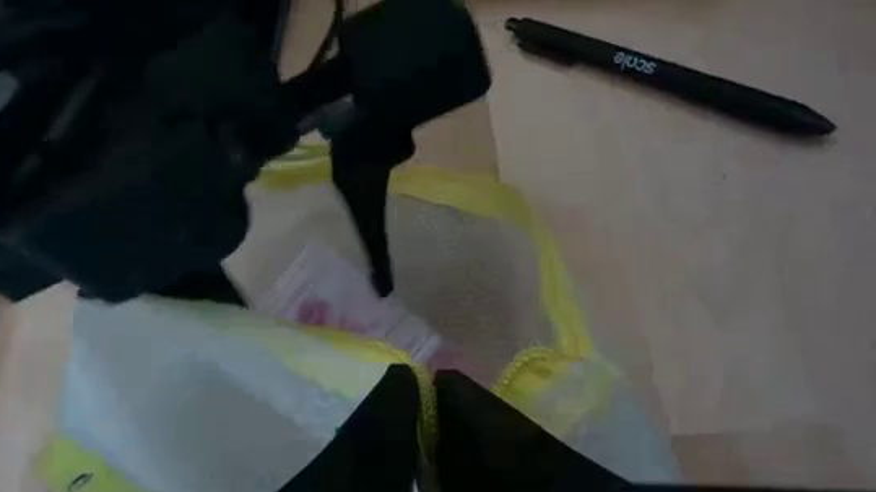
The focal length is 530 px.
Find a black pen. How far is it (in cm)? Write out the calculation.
Location: (563, 46)
Edge pixels: (508, 28), (834, 131)
Apparent size = sqrt((834 - 508)^2 + (131 - 28)^2) = 342 px
Actual size ≈ 14.4 cm
Depth = focal length * actual size / apparent size = 530 * 14.4 / 342 = 22.3 cm
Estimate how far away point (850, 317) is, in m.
0.161
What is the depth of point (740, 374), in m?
0.170
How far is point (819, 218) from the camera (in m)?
0.174
